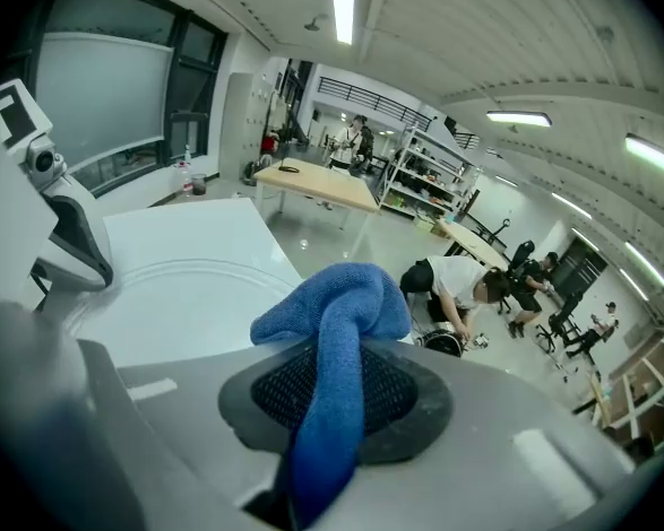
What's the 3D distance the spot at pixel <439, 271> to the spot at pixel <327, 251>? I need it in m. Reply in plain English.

About 1.21 metres apart.

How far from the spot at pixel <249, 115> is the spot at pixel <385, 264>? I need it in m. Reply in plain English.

3.09 metres

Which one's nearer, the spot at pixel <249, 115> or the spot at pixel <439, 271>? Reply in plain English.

The spot at pixel <439, 271>, by the look of it.

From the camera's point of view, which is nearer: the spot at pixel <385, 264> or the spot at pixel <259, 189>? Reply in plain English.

Going with the spot at pixel <259, 189>.

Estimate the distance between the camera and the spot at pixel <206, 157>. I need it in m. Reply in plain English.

I'd say 2.22 metres.

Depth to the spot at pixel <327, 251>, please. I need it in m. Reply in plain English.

Roughly 1.98 metres from the viewpoint.

